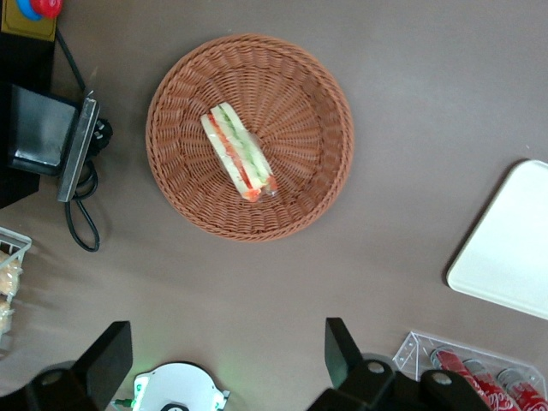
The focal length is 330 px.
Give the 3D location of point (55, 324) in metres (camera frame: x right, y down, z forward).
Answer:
(-0.429, 0.223, 0.640)

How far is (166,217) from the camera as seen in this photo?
565mm

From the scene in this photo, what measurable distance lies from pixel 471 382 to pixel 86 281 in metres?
0.754

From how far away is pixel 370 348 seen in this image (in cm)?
68.3

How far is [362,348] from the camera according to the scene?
682 mm

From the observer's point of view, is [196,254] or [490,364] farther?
[490,364]

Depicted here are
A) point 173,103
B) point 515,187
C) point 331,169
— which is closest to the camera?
point 173,103

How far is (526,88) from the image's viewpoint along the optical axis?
19.77 inches

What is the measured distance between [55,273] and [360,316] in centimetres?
57.7

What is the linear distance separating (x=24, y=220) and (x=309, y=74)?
0.527 metres

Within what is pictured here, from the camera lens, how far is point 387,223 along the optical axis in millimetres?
580

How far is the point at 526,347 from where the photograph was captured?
69.2 centimetres

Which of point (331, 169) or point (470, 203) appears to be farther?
point (470, 203)

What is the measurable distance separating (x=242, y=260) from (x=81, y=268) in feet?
0.957

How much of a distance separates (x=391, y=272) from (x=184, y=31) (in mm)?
526

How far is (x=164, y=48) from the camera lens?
1.541 feet

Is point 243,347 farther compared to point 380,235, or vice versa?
point 243,347

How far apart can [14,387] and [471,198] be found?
0.969 m

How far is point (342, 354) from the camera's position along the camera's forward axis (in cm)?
11.8

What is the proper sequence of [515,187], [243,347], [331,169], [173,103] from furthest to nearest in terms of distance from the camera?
1. [243,347]
2. [515,187]
3. [331,169]
4. [173,103]

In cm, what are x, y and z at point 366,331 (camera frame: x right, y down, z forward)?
(18.2, 24.6, 66.6)

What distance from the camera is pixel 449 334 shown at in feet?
2.214

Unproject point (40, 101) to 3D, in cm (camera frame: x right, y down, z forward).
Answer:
(-31.0, -14.3, 43.4)
